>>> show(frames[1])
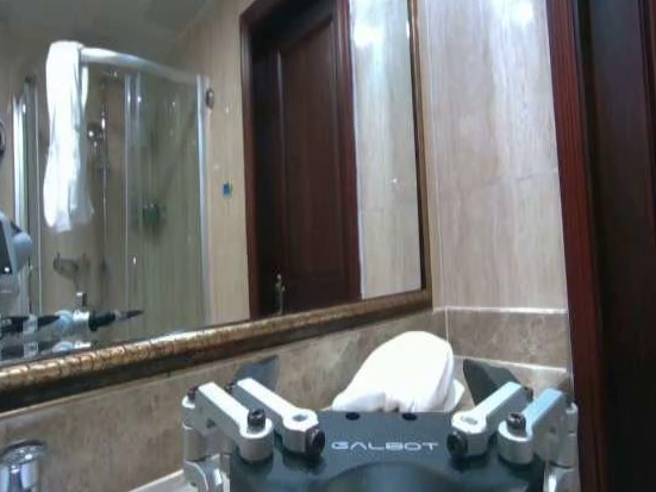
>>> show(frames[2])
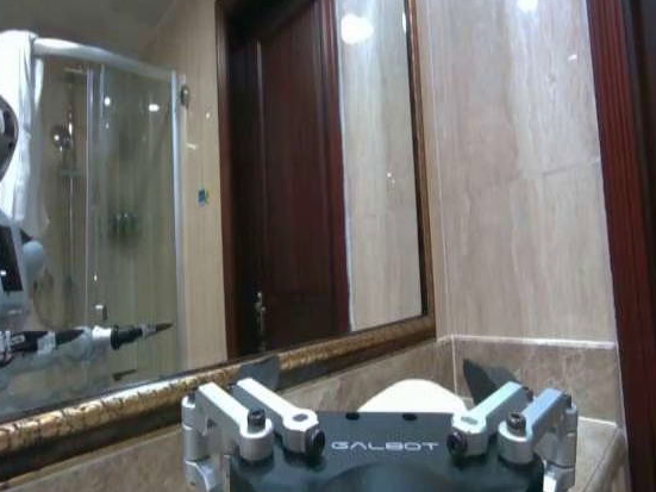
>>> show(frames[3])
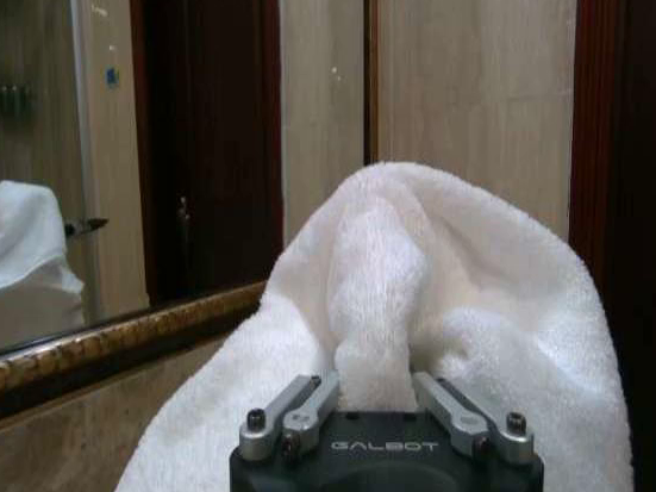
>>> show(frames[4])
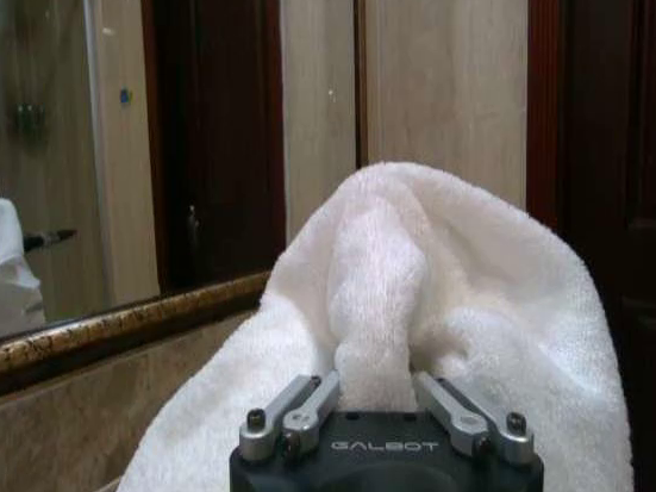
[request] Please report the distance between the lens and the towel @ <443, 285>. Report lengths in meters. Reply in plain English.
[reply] The camera is separated from the towel @ <443, 285> by 0.20m.
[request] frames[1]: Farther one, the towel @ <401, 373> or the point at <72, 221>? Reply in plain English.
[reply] Seen from the camera, of the towel @ <401, 373> and the point at <72, 221> the further one is the point at <72, 221>.
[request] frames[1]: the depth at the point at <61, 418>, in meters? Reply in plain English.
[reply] The depth at the point at <61, 418> is 0.54m.
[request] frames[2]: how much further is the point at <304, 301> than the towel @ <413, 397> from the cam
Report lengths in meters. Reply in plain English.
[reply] The difference in camera distance, the point at <304, 301> minus the towel @ <413, 397>, is 0.89m.
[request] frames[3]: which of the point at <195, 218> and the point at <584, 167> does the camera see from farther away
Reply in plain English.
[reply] Of the point at <195, 218> and the point at <584, 167>, the more remote from the camera is the point at <195, 218>.
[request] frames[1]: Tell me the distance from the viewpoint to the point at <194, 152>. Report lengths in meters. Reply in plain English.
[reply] The depth of the point at <194, 152> is 2.30m.
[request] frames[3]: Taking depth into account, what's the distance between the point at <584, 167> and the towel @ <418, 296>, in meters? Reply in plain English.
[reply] The segment joining the point at <584, 167> and the towel @ <418, 296> has a length of 0.63m.
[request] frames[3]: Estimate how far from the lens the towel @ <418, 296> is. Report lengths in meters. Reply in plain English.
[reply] The z-distance from the camera to the towel @ <418, 296> is 0.18m.
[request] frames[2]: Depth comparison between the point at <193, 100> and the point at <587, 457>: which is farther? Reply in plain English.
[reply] In terms of distance to the camera, between the point at <193, 100> and the point at <587, 457> the larger belongs to the point at <193, 100>.
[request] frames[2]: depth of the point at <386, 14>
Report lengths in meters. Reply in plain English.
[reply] The point at <386, 14> sits 1.15m from the camera.
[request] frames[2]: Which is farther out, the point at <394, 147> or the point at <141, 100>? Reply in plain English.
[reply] Of the point at <394, 147> and the point at <141, 100>, the more distant from the viewpoint is the point at <141, 100>.
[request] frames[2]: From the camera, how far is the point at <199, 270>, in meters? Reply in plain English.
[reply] Relative to the camera, the point at <199, 270> sits at a depth of 1.89m.
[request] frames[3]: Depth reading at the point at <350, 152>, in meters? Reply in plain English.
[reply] Looking through the camera, the point at <350, 152> is about 0.96m away.
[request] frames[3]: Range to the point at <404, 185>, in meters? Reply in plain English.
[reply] The point at <404, 185> appears at a camera distance of 0.21m.
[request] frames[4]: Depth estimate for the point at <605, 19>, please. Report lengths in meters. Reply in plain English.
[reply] The picture puts the point at <605, 19> at a depth of 0.79m.
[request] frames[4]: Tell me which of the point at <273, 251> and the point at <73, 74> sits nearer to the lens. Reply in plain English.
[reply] Of the point at <273, 251> and the point at <73, 74>, the shallower in depth is the point at <273, 251>.
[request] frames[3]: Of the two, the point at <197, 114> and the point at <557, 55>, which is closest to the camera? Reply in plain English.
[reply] Out of the point at <197, 114> and the point at <557, 55>, closest to the camera is the point at <557, 55>.
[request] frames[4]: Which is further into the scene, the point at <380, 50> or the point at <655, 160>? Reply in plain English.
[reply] Of the point at <380, 50> and the point at <655, 160>, the more distant from the viewpoint is the point at <380, 50>.
